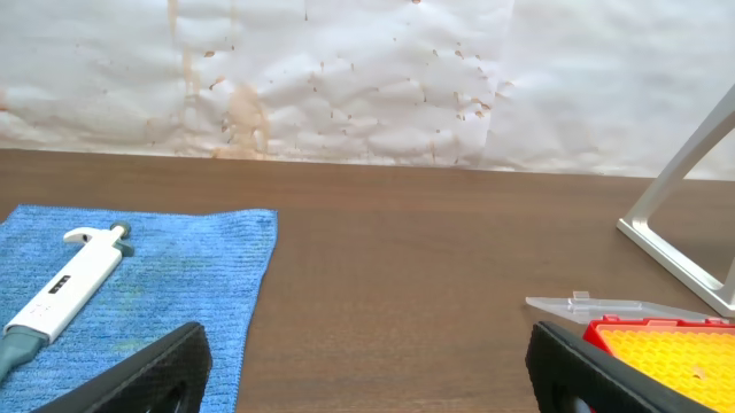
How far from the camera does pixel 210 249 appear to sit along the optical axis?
0.390 meters

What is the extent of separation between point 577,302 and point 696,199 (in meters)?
0.435

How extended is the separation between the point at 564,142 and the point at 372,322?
0.506m

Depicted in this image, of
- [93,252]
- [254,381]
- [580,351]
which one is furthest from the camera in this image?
[93,252]

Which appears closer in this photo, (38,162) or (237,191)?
(237,191)

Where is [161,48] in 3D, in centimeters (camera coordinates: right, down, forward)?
(-28.3, -22.7, 52.7)

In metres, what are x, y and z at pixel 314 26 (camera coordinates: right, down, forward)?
(-0.065, -0.258, 0.528)

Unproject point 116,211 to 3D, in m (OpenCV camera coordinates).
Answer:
(-0.291, 0.005, 0.443)

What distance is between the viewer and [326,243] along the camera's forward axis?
0.421 meters

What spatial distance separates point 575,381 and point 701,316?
421 mm

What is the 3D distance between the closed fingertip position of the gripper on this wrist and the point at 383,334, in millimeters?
231

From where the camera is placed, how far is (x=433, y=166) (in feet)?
2.080

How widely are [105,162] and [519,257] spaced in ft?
1.951

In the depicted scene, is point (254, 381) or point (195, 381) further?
point (254, 381)

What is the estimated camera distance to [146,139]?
1.918 feet

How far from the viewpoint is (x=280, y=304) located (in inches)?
13.20

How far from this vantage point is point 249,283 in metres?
0.350

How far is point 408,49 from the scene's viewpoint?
549mm

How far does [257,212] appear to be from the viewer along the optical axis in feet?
1.449

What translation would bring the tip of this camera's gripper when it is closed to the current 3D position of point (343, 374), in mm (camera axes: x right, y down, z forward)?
(-12, 89, 182)

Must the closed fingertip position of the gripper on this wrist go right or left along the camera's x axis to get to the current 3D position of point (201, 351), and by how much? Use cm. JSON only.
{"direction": "left", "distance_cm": 4.2}

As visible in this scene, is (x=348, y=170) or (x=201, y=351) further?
(x=348, y=170)

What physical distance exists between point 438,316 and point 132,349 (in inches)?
9.85

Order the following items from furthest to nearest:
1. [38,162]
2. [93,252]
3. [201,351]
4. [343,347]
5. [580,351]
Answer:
1. [38,162]
2. [93,252]
3. [343,347]
4. [201,351]
5. [580,351]

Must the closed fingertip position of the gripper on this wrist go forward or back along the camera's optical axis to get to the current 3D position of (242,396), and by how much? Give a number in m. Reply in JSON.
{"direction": "forward", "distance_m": 0.161}

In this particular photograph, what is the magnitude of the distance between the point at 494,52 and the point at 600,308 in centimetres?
39.1

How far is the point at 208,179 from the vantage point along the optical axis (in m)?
0.531
